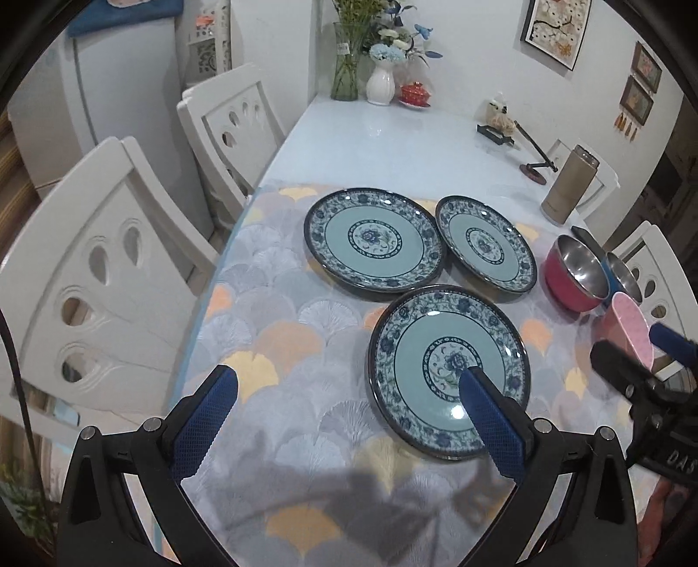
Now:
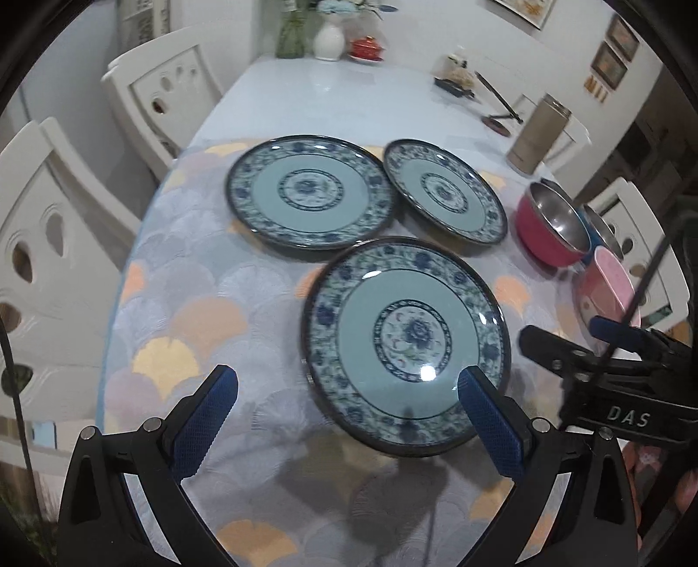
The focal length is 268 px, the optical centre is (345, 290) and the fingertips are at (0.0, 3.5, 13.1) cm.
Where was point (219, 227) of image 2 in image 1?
[298, 265]
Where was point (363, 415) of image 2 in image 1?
[410, 424]
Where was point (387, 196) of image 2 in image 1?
[437, 249]
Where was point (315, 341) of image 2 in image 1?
[379, 364]
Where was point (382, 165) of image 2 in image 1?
[434, 220]
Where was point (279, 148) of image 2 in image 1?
[347, 198]
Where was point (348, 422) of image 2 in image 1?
[400, 428]
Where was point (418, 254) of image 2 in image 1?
[461, 299]
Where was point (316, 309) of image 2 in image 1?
[380, 339]
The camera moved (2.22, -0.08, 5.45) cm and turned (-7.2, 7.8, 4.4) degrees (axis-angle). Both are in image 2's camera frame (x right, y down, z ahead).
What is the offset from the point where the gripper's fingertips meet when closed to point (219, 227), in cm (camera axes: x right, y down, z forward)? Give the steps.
In image 1: (298, 265)
Lens distortion: too large to triangulate
Depth ≈ 22.4 cm
Right of the camera ≈ -11.7 cm
Down from the camera ≈ -5.8 cm
Offset = (right, down, depth) − fingertips = (-11.7, -5.8, 22.4) − (0.0, 3.5, 13.1) = (-11.7, -9.3, 9.3) cm
Between the fingers? no
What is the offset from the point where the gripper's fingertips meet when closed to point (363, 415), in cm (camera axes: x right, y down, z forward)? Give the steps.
In image 1: (410, 424)
Lens distortion: too large to triangulate
Depth ≈ 16.6 cm
Right of the camera ≈ 1.2 cm
Down from the camera ≈ 8.4 cm
Offset = (right, down, depth) − fingertips = (1.2, 8.4, 16.6) − (0.0, 3.5, 13.1) = (1.2, 4.9, 3.5) cm
Between the fingers? no
